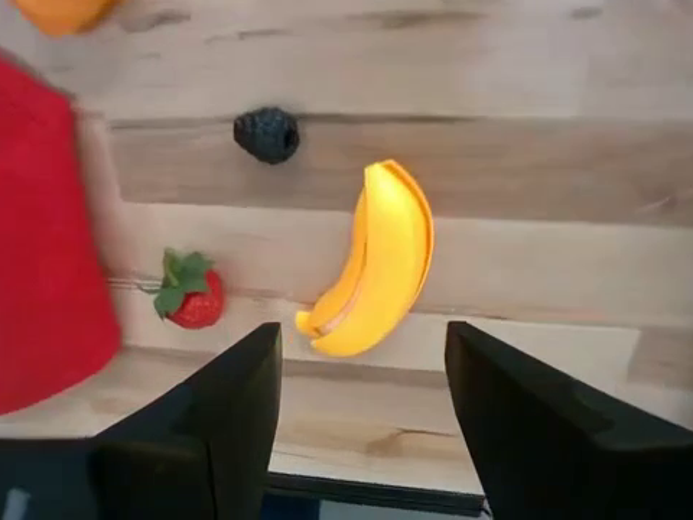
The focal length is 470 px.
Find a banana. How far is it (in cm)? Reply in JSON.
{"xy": [373, 260], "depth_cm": 19.2}
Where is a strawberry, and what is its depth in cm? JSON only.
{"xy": [191, 289], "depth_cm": 21.5}
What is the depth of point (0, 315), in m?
0.224
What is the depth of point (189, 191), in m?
0.222
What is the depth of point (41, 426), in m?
0.316
